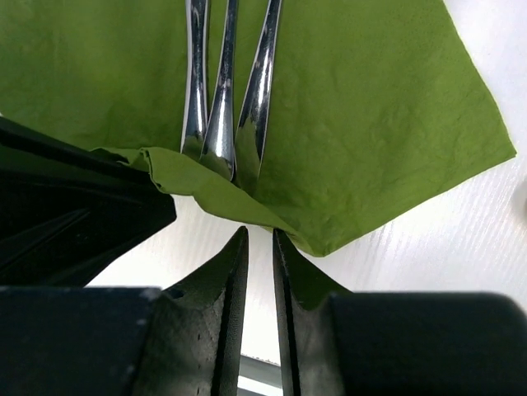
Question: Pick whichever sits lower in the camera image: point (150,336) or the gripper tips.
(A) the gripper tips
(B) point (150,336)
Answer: B

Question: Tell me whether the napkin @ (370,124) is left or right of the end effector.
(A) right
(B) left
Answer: A

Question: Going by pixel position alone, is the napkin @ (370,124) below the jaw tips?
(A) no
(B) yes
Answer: A

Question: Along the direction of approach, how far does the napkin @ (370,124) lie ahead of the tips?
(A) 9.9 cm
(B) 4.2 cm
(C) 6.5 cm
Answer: B

